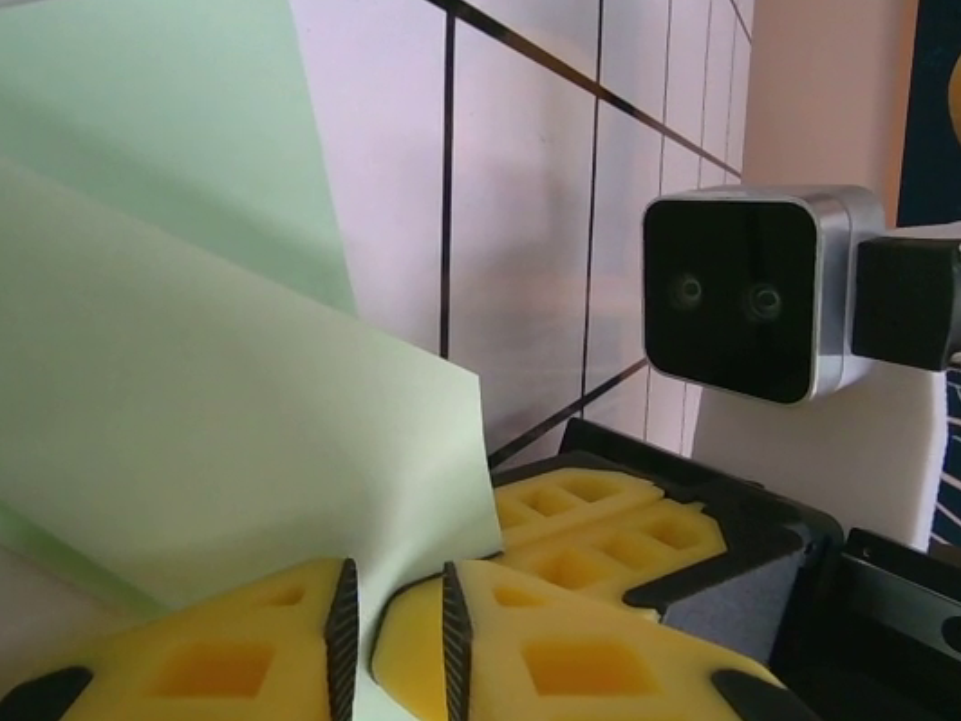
The gripper tips — how far from the paper located at 154,96? Use cm. Reply in plain English.
Answer:
The paper located at 154,96 sits 6.9cm from the gripper's fingertips.
